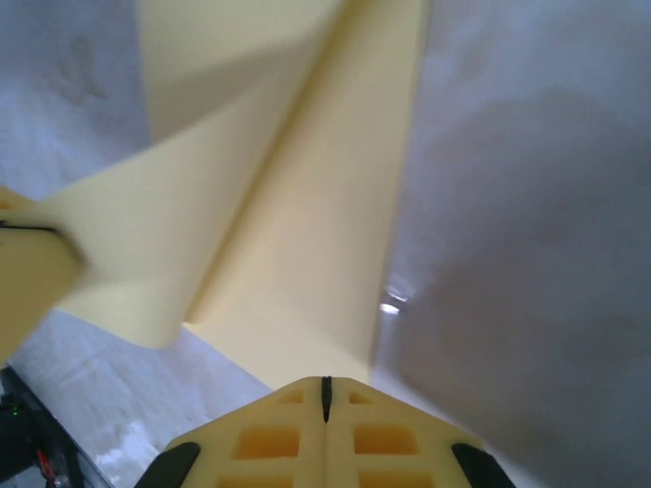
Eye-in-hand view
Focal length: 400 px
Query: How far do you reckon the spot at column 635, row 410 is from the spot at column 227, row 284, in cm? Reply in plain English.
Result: The spot at column 227, row 284 lies at a distance from the spot at column 635, row 410 of about 11.2 cm.
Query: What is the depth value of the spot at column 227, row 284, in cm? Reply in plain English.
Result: The spot at column 227, row 284 lies at roughly 13.7 cm from the camera.
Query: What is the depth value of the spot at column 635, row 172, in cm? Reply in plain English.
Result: The range from the camera to the spot at column 635, row 172 is 6.1 cm.
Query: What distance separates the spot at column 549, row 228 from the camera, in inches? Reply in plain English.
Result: The spot at column 549, row 228 lies at roughly 2.8 in from the camera.
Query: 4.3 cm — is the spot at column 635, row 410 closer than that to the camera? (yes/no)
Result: no
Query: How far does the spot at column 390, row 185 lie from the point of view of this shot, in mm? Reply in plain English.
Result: The estimated depth of the spot at column 390, row 185 from the camera is 88 mm.
